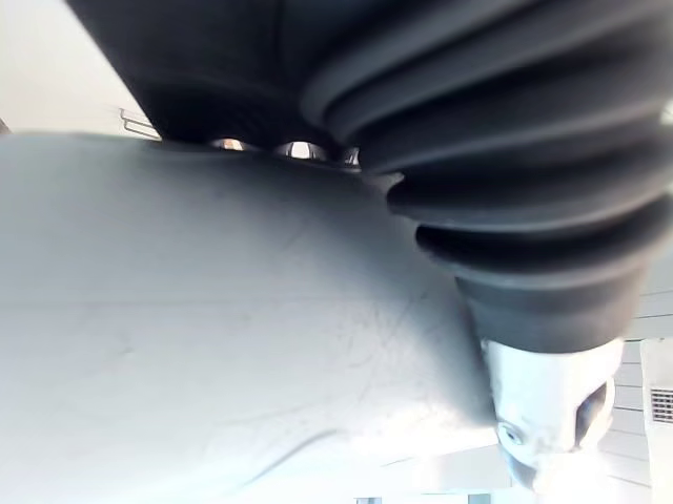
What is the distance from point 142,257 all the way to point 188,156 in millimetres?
23

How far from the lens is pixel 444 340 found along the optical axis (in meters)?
0.088

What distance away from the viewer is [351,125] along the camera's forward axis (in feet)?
0.221

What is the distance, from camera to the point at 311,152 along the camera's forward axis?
101 mm

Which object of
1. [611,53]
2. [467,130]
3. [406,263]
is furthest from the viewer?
[406,263]

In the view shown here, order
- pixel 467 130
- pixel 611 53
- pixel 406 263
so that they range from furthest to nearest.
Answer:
1. pixel 406 263
2. pixel 467 130
3. pixel 611 53

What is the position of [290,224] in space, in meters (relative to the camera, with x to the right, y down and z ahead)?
(-0.012, -0.008, 0.069)

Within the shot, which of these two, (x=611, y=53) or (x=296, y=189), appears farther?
(x=296, y=189)

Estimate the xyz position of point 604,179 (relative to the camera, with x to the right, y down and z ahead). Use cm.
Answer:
(5.6, -1.8, 6.9)

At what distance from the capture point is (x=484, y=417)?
8.6 centimetres

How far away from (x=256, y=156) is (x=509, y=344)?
9.4 cm

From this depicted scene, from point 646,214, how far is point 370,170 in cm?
6.1

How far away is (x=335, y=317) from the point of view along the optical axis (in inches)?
2.98

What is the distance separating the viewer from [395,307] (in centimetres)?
7.7

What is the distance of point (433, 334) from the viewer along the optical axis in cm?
8.5

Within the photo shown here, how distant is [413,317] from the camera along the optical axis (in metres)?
0.079

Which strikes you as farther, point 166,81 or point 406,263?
point 406,263

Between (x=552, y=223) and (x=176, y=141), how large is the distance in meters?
0.091

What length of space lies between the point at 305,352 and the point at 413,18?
0.070m

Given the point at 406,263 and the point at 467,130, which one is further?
the point at 406,263

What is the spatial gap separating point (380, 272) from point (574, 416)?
60 mm

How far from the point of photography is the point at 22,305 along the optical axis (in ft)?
0.163

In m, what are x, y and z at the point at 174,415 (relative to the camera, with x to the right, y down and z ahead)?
(-0.035, 0.032, 0.065)
